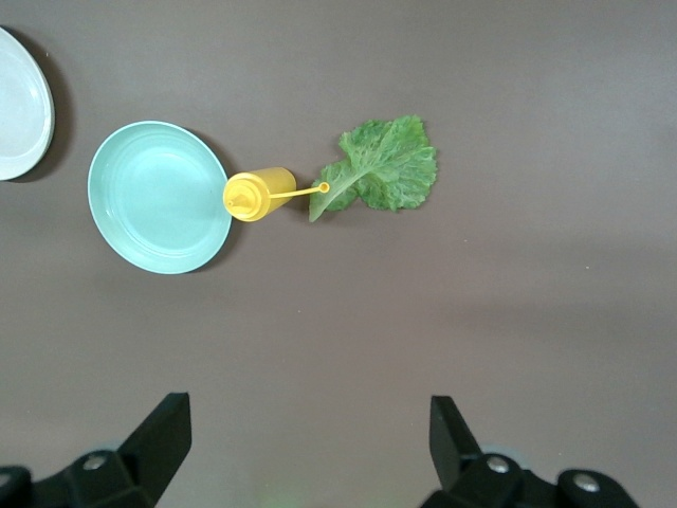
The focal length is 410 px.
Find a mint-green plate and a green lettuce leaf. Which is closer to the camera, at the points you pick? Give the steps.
Mint-green plate: pixel (156, 184), depth ≈ 54.7 cm
Green lettuce leaf: pixel (388, 168), depth ≈ 49.3 cm
Comparison: 49.3 < 54.7
Closer: green lettuce leaf
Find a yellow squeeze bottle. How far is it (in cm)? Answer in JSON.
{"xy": [255, 193], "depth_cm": 38.5}
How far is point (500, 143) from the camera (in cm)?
48.7
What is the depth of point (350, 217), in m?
0.532
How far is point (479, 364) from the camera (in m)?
0.562
